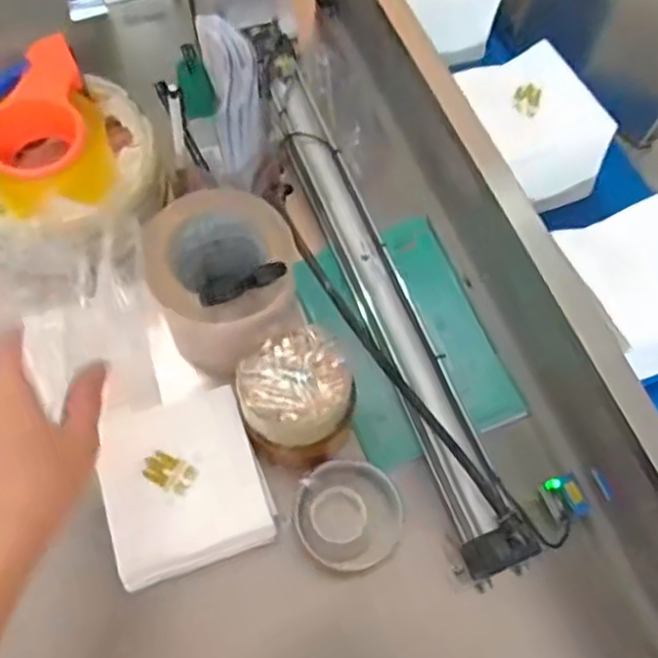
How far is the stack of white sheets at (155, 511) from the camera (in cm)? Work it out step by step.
Edge pixels: (150, 408), (203, 567)
True span ≈ 12.8 cm
Span in pixels = √((203 − 150)² + (567 − 408)²) = 168 px
Focal length ≈ 690 px
Depth = focal length × true span ÷ span in pixels = 690 × 12.8 ÷ 168 = 52.6 cm
